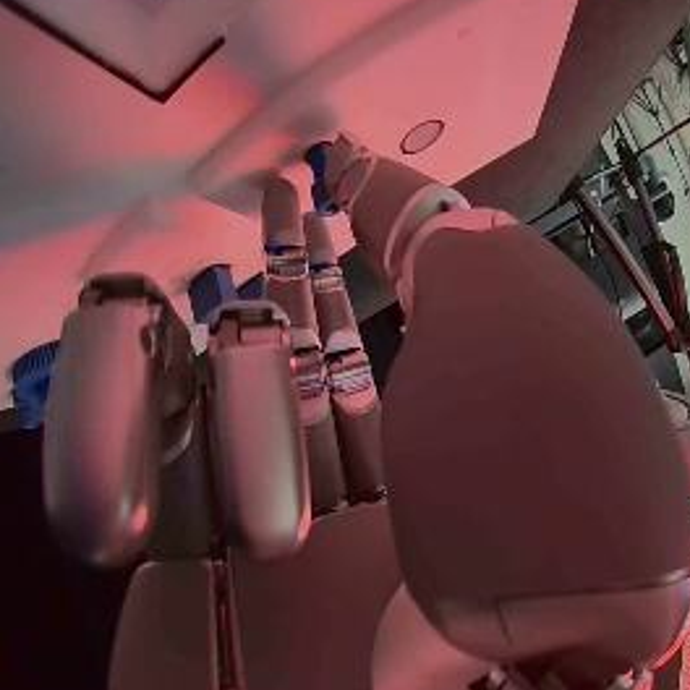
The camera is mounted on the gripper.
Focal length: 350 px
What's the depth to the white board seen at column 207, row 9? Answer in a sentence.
The camera is separated from the white board seen at column 207, row 9 by 4.9cm.
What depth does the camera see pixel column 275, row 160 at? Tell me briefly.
Pixel column 275, row 160 is at a depth of 12.1cm.
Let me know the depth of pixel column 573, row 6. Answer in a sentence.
The distance from the camera to pixel column 573, row 6 comes out to 9.9cm.
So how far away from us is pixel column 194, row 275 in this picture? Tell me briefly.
The camera is separated from pixel column 194, row 275 by 16.9cm.
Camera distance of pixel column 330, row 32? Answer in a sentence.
Pixel column 330, row 32 has a depth from the camera of 8.4cm.
